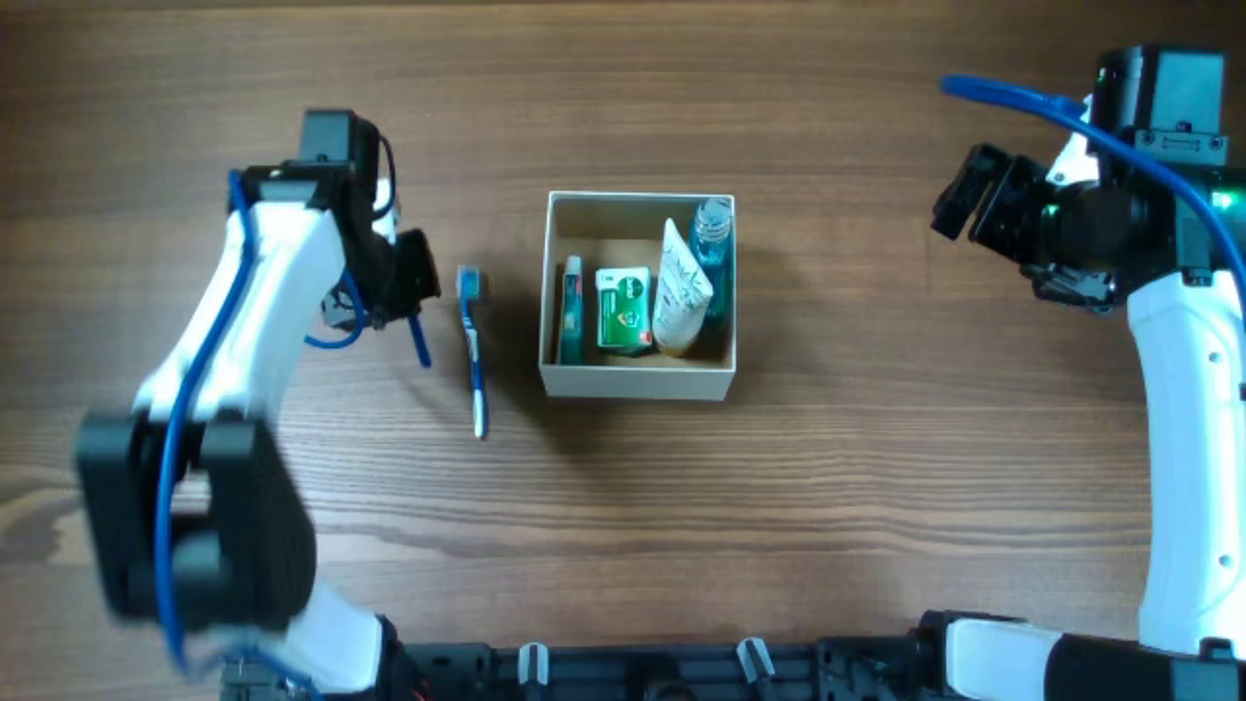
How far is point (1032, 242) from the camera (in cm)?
58.9
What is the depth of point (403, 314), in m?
0.80
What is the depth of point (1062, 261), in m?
0.57
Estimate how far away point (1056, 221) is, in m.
0.56
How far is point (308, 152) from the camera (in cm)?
68.2
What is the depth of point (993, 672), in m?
0.61
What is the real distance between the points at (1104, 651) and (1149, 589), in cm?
3.7
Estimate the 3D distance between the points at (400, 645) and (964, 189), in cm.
55.3
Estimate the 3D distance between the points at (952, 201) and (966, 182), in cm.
1.6
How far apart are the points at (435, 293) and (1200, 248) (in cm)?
56.3
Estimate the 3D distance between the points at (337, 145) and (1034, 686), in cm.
61.2
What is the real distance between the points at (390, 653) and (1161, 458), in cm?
55.2
